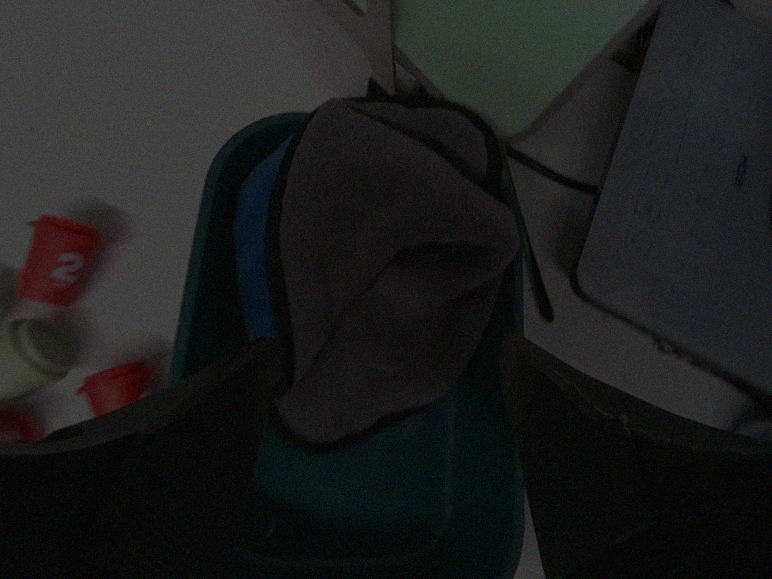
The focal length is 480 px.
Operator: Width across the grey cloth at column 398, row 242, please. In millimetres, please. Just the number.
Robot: 117
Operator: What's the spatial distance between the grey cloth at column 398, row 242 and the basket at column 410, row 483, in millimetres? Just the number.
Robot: 139
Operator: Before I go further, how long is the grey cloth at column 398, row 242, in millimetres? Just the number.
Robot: 170
